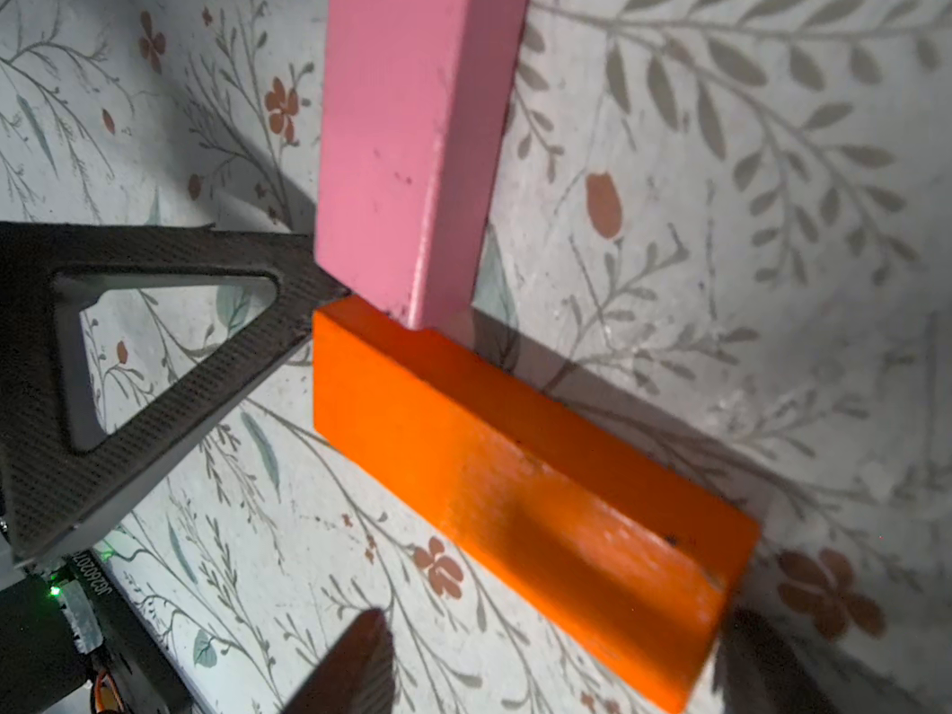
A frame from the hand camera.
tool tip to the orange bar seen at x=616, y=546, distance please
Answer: The gap is 2 centimeters.
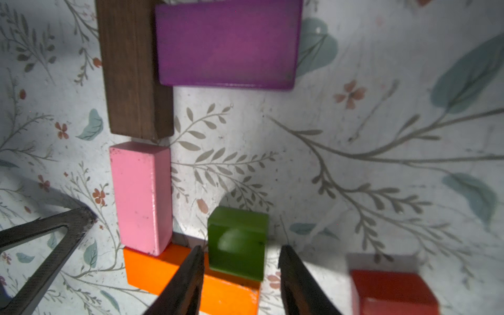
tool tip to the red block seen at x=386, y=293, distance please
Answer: The gap is 7 centimeters.
